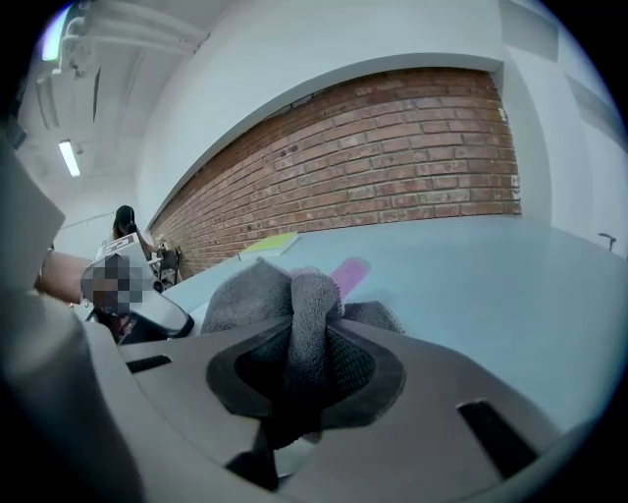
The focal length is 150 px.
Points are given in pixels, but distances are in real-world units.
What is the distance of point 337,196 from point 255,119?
62.5 cm

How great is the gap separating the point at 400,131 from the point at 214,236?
4.988 ft

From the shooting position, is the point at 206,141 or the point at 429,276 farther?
the point at 206,141

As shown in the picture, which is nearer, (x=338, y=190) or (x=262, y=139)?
(x=338, y=190)

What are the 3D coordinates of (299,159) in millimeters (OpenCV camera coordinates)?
(-55, -436, 690)

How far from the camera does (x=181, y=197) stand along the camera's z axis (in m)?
1.36

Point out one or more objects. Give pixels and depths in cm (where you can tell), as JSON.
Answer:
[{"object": "pink strip", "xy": [348, 270]}, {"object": "cloth", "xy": [295, 315], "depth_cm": 9.1}, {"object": "brick wall", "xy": [392, 148], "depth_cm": 50.6}]

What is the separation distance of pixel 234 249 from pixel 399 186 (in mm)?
1203

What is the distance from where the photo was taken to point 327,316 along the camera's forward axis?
0.308 ft

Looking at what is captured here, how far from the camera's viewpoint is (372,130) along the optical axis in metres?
0.51

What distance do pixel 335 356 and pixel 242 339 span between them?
2.24 inches

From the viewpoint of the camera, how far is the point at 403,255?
11.19 inches

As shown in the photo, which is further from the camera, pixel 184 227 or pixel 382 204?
pixel 184 227

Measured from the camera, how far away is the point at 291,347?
0.08m

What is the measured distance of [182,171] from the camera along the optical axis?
982mm

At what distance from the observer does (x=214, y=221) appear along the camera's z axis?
1153mm

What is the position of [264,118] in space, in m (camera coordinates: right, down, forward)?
(-0.253, -0.696, 0.643)

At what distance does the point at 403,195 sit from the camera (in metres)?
0.55
